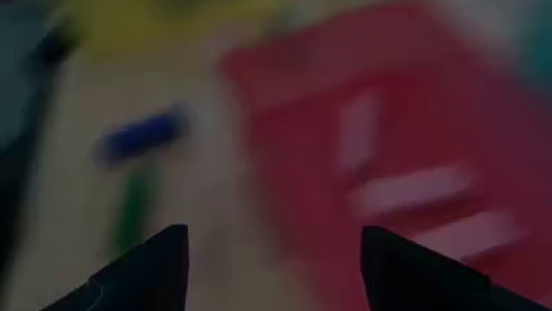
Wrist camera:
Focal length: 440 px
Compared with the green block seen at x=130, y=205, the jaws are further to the right in the image.
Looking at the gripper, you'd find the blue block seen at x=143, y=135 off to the left in this shot.
